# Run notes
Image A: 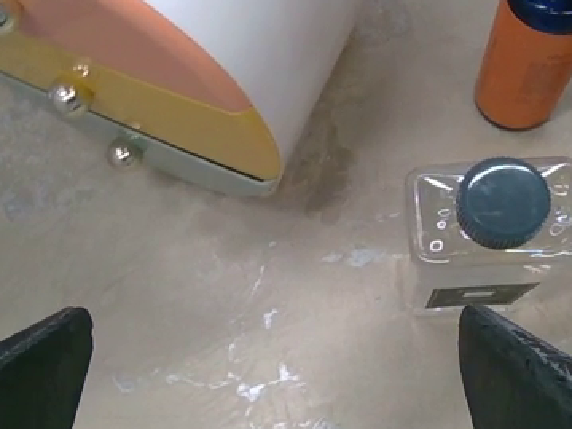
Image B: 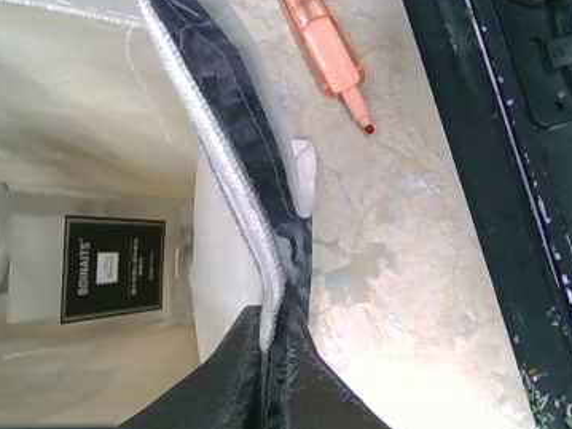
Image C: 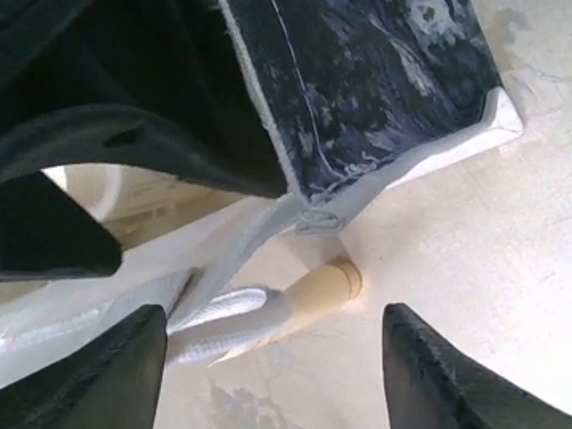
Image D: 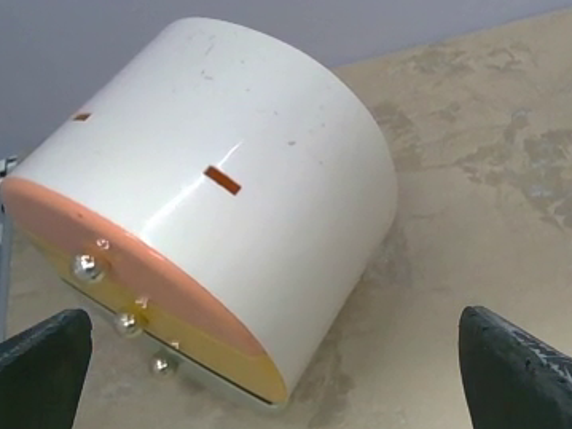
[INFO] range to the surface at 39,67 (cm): 66.2
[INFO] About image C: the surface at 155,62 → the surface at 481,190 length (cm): 31.6
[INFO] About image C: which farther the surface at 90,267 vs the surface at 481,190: surface at 481,190
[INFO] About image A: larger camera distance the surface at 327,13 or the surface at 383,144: surface at 383,144
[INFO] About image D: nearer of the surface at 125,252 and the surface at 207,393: surface at 125,252
